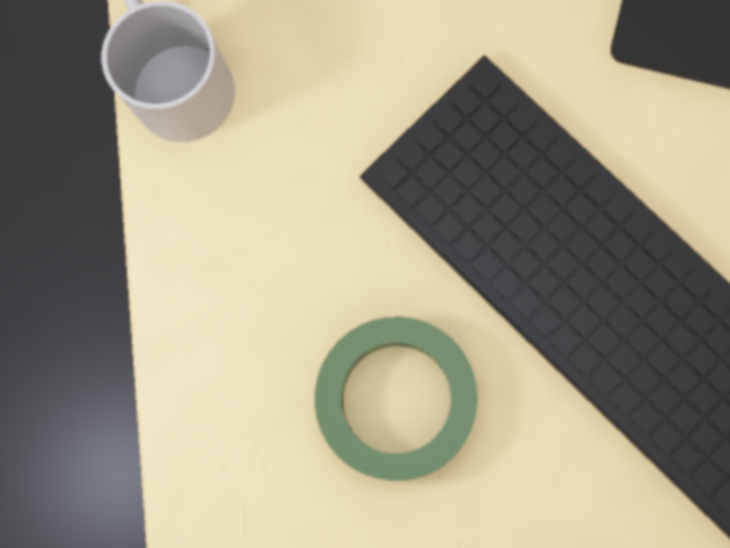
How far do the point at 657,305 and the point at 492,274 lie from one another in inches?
4.64

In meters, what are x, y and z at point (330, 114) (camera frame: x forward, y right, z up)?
(0.910, -0.025, 0.119)

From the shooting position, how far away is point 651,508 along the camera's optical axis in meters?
0.85

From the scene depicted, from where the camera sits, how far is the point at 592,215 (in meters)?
0.87

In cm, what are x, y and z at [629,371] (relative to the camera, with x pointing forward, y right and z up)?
(85.0, 18.4, -6.8)

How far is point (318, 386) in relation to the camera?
0.85 meters

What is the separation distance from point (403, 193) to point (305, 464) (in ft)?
0.67

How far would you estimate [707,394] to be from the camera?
33.10 inches

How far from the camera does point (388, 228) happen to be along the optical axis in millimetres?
893

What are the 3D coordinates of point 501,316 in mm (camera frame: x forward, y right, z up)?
(871, 98, -30)

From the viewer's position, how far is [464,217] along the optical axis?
873mm

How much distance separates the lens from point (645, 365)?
2.779 feet

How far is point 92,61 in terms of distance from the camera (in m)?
1.60

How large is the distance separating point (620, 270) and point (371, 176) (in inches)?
7.48

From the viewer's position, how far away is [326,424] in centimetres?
84.7
